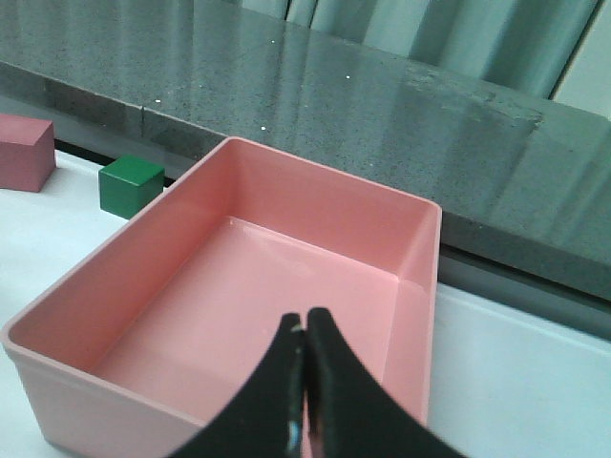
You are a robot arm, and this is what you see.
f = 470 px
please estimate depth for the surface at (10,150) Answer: ~481 millimetres
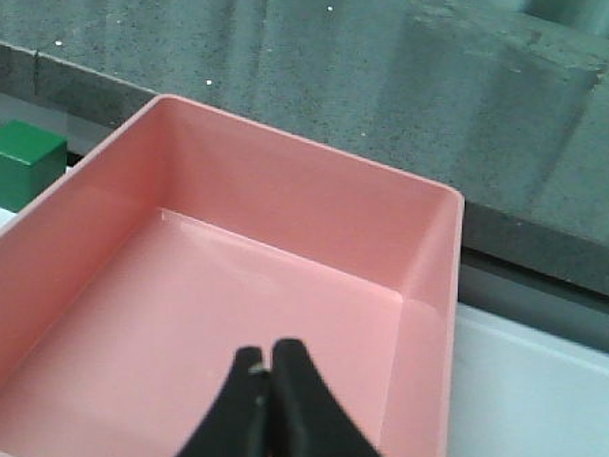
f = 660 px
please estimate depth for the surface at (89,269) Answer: ~443 millimetres
